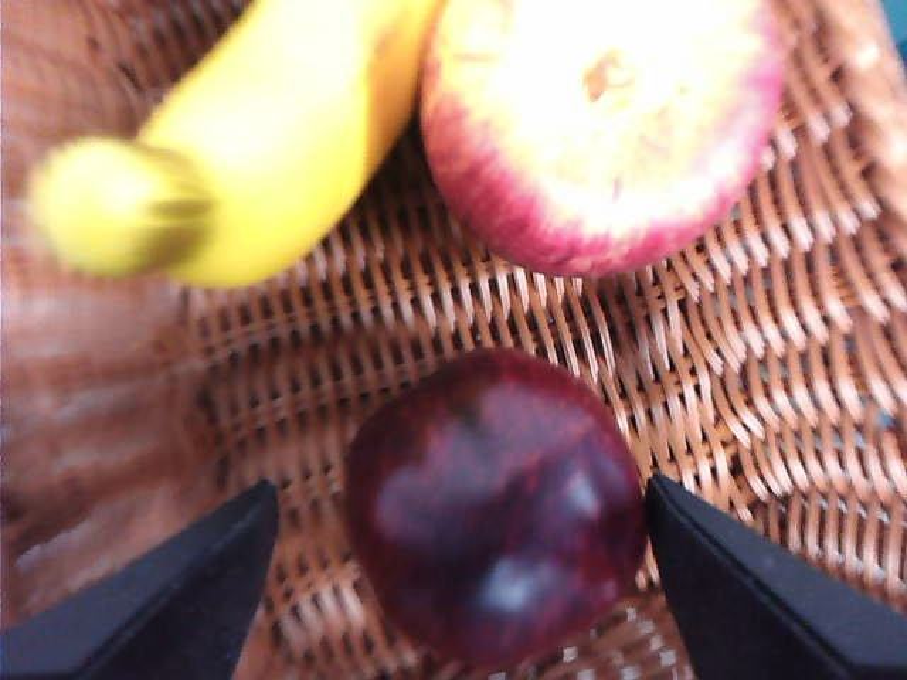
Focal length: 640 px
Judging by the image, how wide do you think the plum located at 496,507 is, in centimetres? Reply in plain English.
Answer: From the image, the width of the plum located at 496,507 is estimated at 5.3 centimetres.
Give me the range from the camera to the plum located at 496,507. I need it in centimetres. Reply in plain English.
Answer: Seen from the camera, the plum located at 496,507 lies at a depth of 10.7 centimetres.
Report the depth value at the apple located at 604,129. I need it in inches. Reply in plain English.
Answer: The distance between the lens and the apple located at 604,129 is 4.5 inches.
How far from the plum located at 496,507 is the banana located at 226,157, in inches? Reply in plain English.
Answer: The direct distance between the banana located at 226,157 and the plum located at 496,507 works out to 2.8 inches.
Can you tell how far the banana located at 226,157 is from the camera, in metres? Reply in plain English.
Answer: The banana located at 226,157 is at a depth of 0.100 metres.
